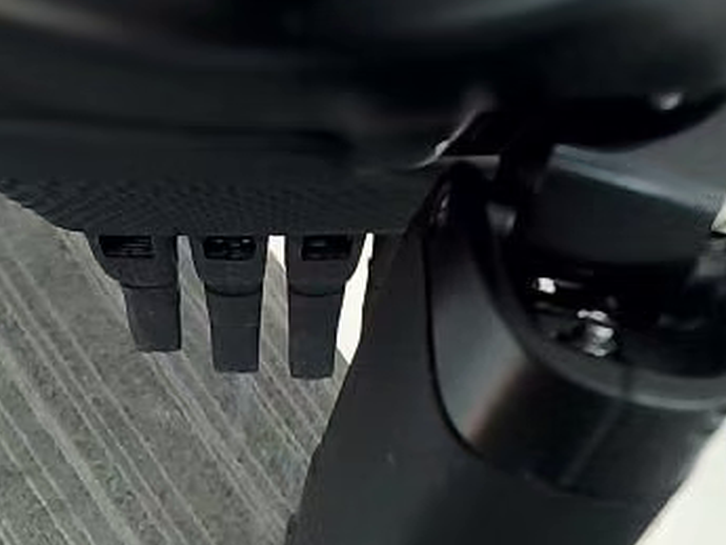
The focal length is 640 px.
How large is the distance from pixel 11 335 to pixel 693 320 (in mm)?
598

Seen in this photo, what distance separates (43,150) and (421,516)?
0.055 m

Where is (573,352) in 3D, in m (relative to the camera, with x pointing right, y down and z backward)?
(0.019, 0.007, -0.061)

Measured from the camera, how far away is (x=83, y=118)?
56 mm

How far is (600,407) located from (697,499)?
31.7cm

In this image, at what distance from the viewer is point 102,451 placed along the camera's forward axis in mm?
538

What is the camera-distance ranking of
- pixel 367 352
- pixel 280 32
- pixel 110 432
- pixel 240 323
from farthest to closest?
pixel 110 432
pixel 240 323
pixel 367 352
pixel 280 32

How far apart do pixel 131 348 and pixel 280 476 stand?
18.3 cm

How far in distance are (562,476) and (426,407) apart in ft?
0.049

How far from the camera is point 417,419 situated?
0.217ft

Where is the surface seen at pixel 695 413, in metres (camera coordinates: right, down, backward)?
(0.030, 0.013, -0.062)

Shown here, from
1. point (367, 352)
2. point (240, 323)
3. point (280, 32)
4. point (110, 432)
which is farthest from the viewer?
point (110, 432)

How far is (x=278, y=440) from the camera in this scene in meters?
0.576

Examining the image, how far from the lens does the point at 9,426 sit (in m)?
0.526

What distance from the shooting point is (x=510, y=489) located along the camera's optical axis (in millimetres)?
65

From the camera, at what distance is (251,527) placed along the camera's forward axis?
550mm

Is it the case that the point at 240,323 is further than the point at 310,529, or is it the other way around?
the point at 240,323

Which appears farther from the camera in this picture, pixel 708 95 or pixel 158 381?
pixel 158 381

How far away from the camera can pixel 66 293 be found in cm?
56.8

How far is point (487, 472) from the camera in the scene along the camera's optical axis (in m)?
0.064

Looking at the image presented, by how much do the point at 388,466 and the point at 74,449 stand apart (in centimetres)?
54.9

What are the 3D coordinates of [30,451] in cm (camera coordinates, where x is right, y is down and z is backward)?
(-29.6, 15.7, -52.5)

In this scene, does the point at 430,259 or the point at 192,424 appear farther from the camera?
the point at 192,424
